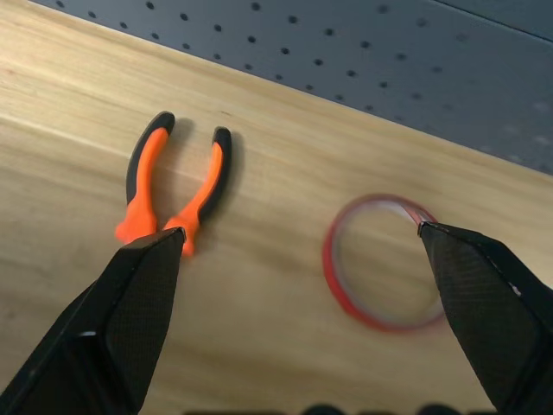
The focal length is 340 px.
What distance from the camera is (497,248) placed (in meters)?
0.076

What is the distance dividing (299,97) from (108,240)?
0.550ft

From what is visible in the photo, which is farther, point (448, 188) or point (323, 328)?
point (448, 188)

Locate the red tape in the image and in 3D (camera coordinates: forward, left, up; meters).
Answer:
(384,262), at (0.220, -0.072, -0.036)

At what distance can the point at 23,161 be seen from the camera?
0.200m

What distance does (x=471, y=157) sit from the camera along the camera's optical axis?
262 mm

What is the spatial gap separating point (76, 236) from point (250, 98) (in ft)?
0.485

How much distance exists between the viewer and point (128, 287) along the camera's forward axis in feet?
0.221

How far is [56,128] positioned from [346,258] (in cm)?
20.1

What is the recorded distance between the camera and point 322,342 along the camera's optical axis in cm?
19.4

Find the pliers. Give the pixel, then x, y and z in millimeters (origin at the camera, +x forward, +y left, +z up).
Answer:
[141,202], at (192, 75, 3)

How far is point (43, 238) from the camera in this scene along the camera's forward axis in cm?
18.5

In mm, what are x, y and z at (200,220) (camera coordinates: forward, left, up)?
(202, 44, -8)

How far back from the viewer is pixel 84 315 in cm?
6.1

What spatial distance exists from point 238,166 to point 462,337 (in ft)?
0.564

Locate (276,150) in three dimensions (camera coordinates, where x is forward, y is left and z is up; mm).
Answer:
(238, -2, 40)

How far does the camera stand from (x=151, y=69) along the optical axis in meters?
0.243

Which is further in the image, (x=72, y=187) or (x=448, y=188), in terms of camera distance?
(x=448, y=188)
